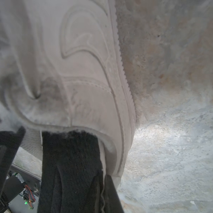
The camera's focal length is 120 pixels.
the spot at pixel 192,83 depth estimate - 13.4 cm
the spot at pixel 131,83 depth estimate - 16.1 cm
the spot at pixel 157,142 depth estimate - 16.8 cm
